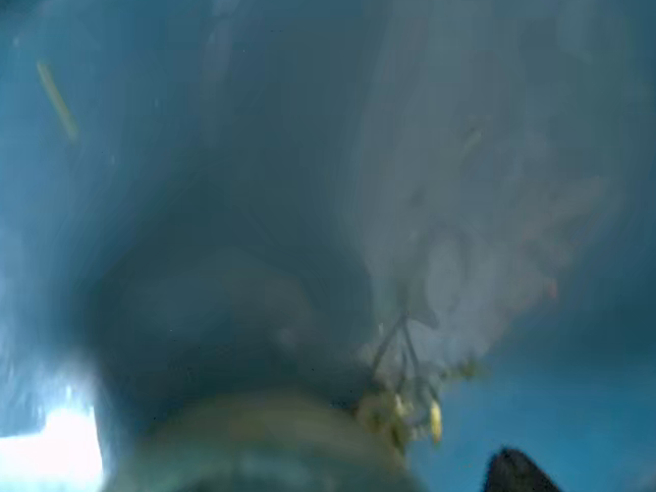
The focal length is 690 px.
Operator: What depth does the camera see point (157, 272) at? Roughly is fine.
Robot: 12 cm.
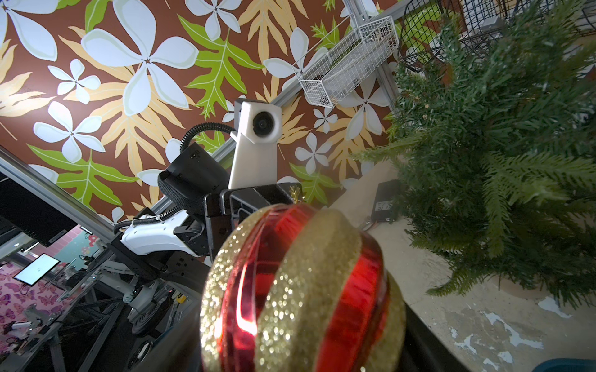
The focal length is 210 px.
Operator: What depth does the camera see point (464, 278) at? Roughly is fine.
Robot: 22 cm.
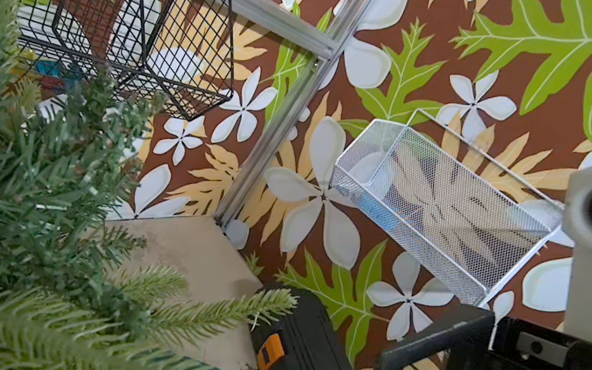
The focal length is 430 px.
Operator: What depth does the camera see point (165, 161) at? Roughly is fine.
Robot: 71 cm.
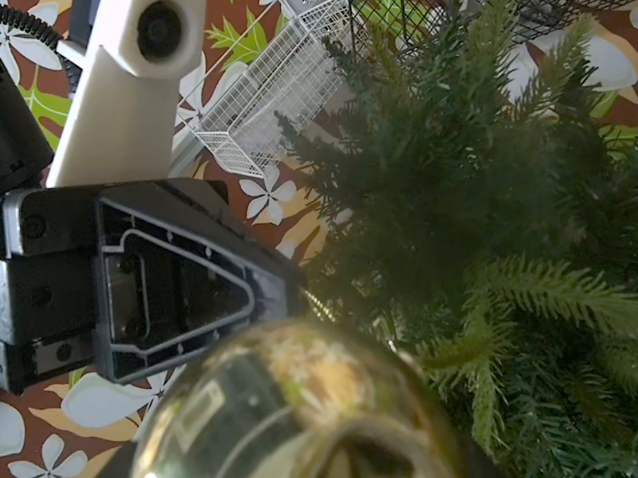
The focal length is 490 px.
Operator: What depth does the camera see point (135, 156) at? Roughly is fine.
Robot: 20 cm.
